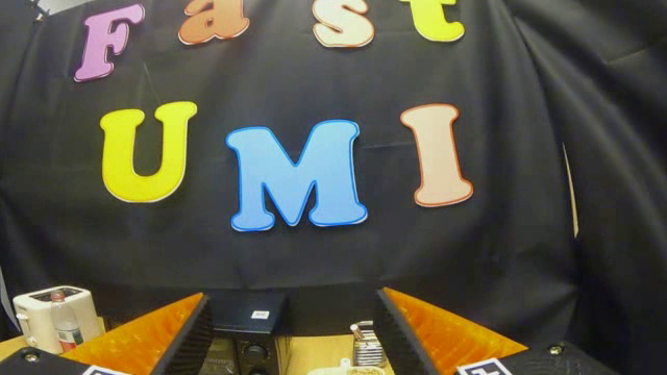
direct distance the oven near (247,353)–point (317,168)	0.541 m.
camera proximity the small bottle near (67,333) vs point (392,178)	The small bottle near (67,333).
measured depth of the oven near (247,353)	0.476 m.
true distance the small bottle near (67,333) to point (508,315)	1.116 m.
Distance (point (132,274), point (248,289))	0.352 m.
point (317,168) depth from viewpoint	0.860 m.
3D dist point (392,178) to point (119,196)	0.782 m.
point (132,274) distance from viewpoint	0.813 m.
